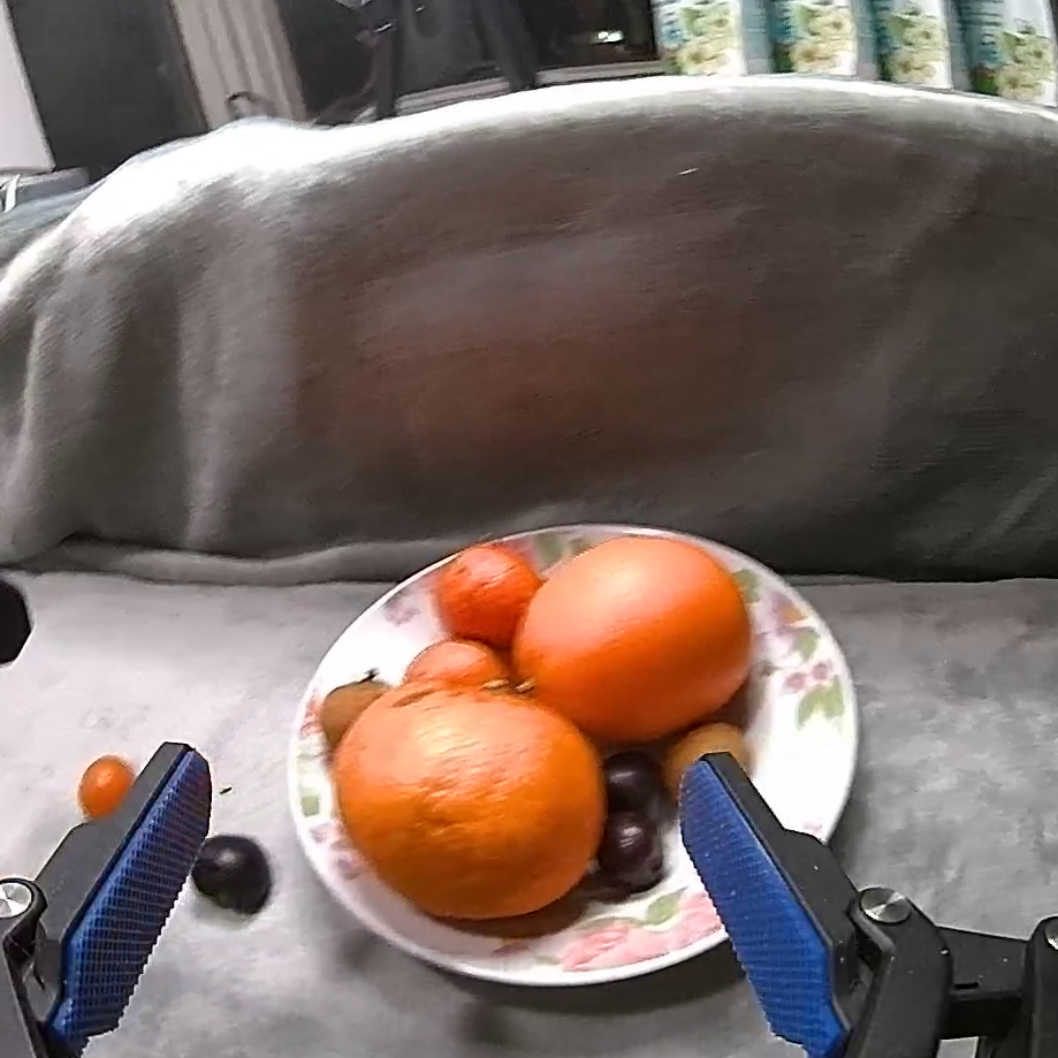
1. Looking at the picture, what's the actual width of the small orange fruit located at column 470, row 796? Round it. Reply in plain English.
The real width of the small orange fruit located at column 470, row 796 is roughly 7 cm.
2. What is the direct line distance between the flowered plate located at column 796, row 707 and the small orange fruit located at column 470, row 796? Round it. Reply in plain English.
Going straight from the flowered plate located at column 796, row 707 to the small orange fruit located at column 470, row 796 covers 11 cm.
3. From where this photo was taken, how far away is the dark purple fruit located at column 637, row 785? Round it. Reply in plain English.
The dark purple fruit located at column 637, row 785 sits 19 cm from the camera.
